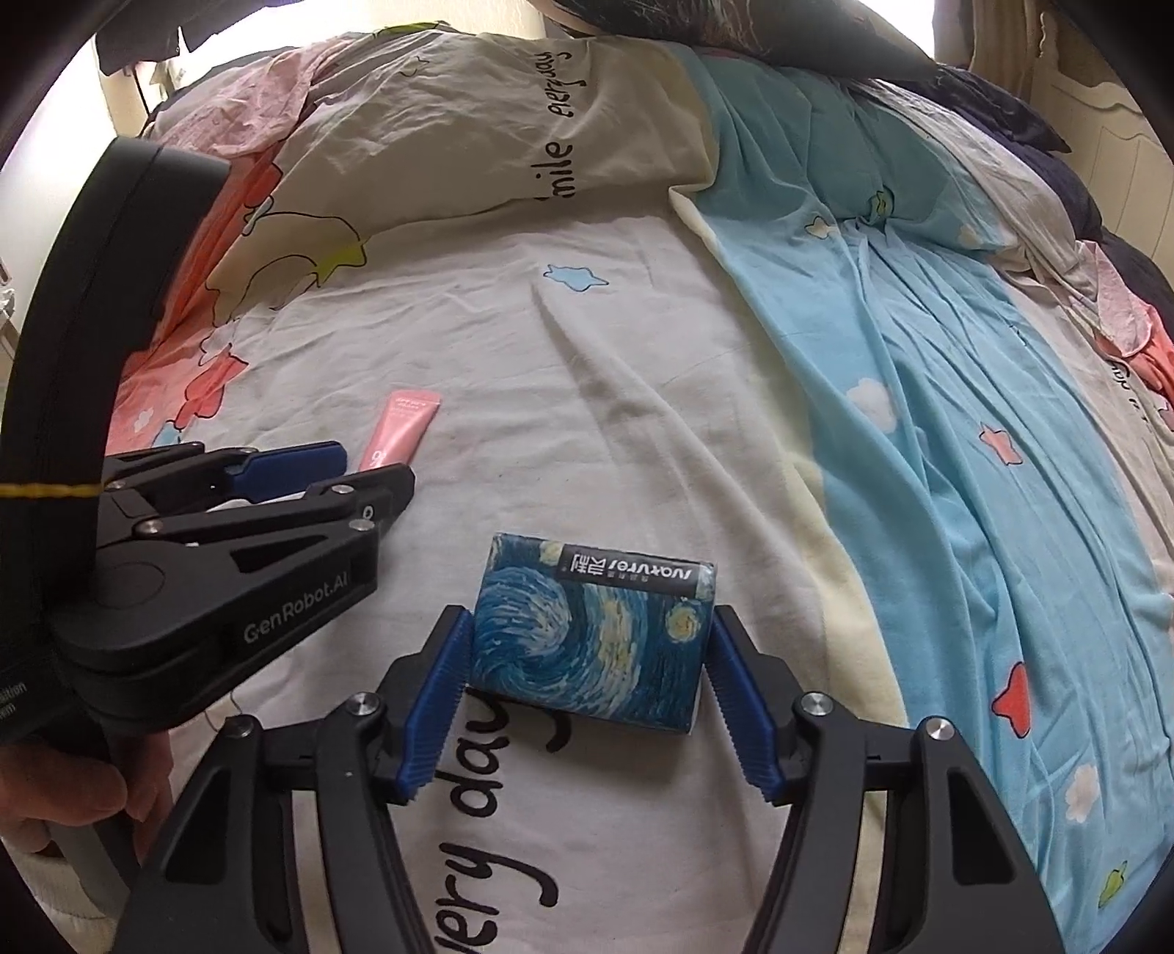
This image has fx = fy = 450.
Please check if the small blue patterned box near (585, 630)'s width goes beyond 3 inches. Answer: nope
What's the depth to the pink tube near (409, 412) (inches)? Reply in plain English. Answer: Depth: 7.3 inches.
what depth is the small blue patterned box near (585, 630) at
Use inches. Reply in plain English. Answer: About 4.3 inches.
